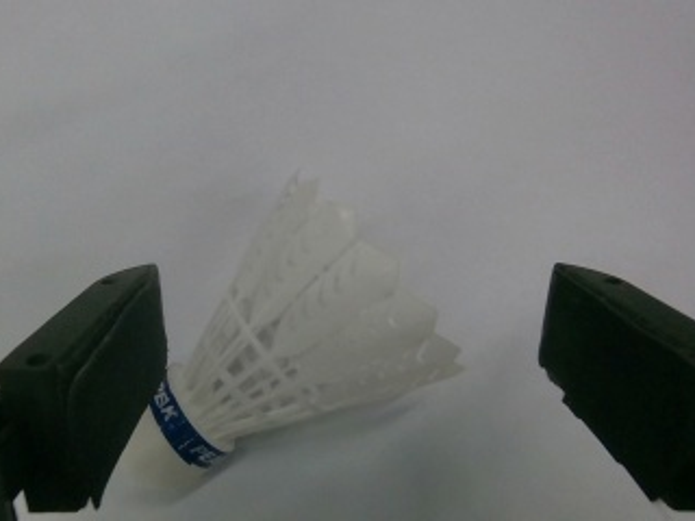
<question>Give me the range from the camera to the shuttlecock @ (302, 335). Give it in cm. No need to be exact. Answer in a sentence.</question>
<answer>The camera is 10 centimeters from the shuttlecock @ (302, 335).</answer>
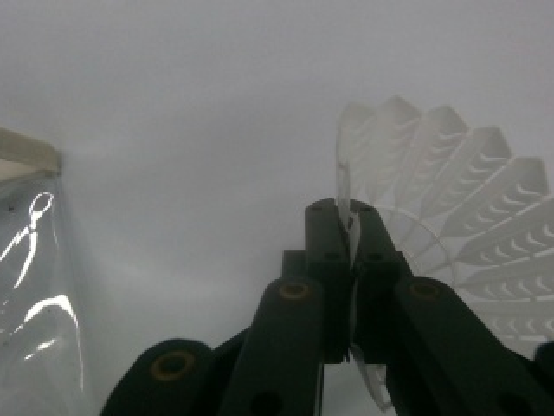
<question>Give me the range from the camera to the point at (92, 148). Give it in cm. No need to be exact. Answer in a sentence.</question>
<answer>The camera is 16 centimeters from the point at (92, 148).</answer>
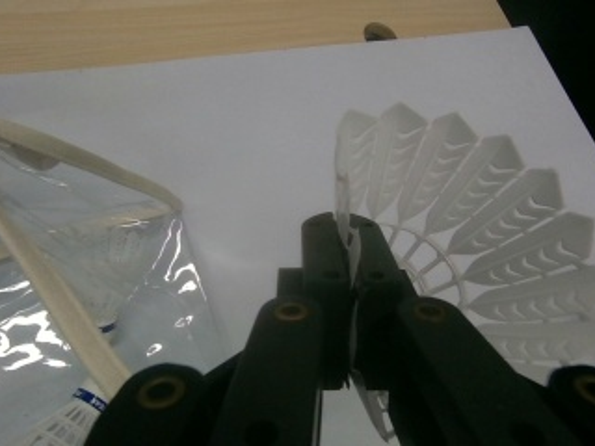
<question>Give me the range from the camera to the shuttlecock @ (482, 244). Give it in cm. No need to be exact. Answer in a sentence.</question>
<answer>The camera is 16 centimeters from the shuttlecock @ (482, 244).</answer>
